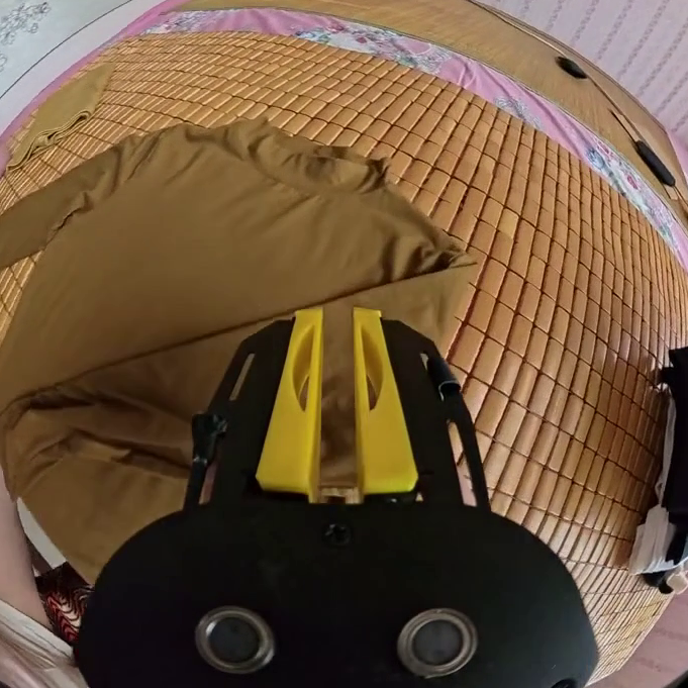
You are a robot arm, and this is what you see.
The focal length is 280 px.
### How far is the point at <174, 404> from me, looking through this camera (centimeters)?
The depth is 19.1cm.

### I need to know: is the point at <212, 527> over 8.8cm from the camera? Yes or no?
No.

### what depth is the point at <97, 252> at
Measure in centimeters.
Somewhere near 20.7cm.

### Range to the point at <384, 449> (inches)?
About 2.7in.

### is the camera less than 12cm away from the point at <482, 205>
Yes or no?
No.

